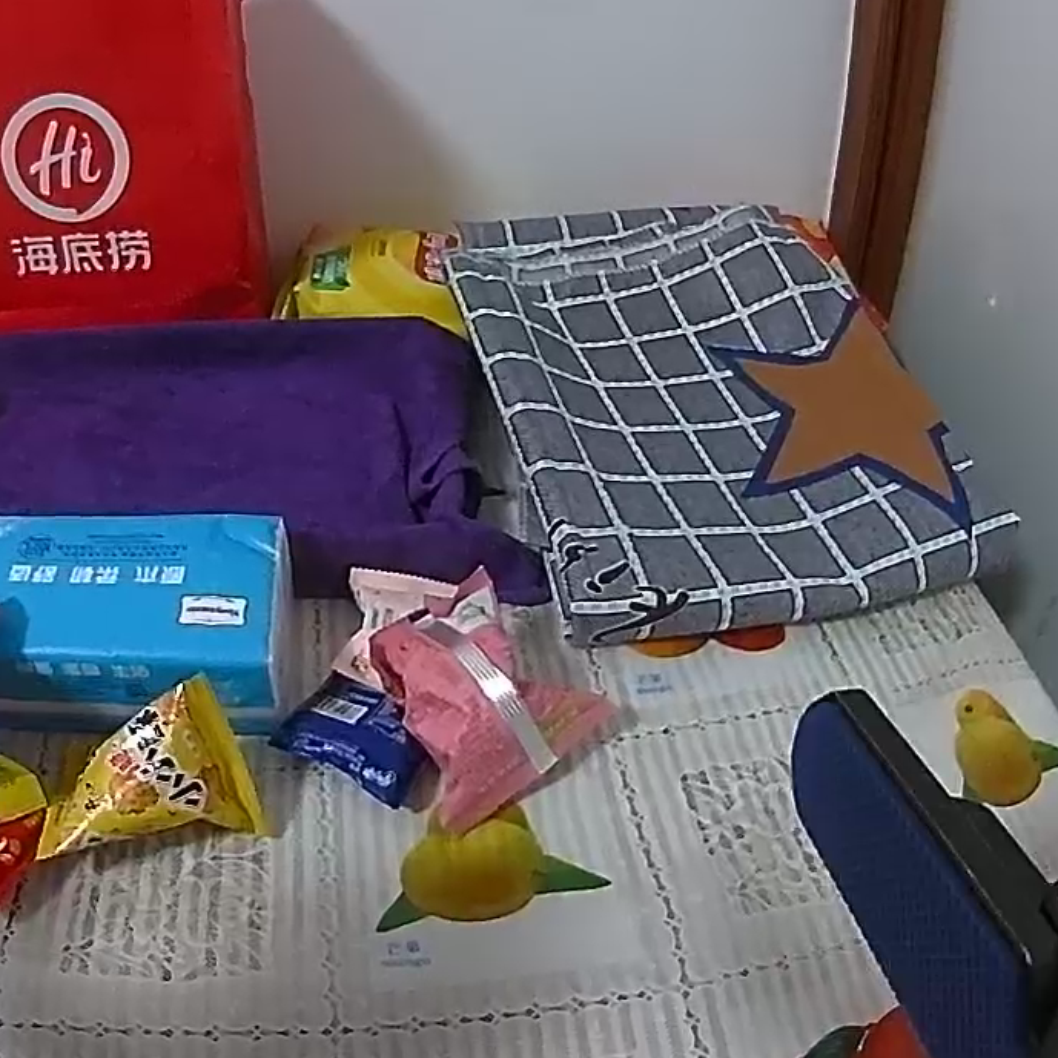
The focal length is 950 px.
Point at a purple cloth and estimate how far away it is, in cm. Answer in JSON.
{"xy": [337, 426], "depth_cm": 55.9}
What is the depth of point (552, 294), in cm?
61.2
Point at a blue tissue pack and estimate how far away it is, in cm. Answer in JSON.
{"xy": [114, 607], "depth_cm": 36.7}
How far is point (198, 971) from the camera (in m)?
0.289
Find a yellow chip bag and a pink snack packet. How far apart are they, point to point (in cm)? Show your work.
Yellow chip bag: at (174, 767), depth ~ 32.1 cm
Pink snack packet: at (490, 731), depth ~ 33.8 cm
Difference in the image plane ~ 11.6 cm
Depth difference = 33.8 - 32.1 = 1.7 cm
Straight-line distance = sqrt(difference in the image plane**2 + depth difference**2) = sqrt(11.6**2 + 1.7**2) = 11.7 cm
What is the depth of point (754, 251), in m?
0.594
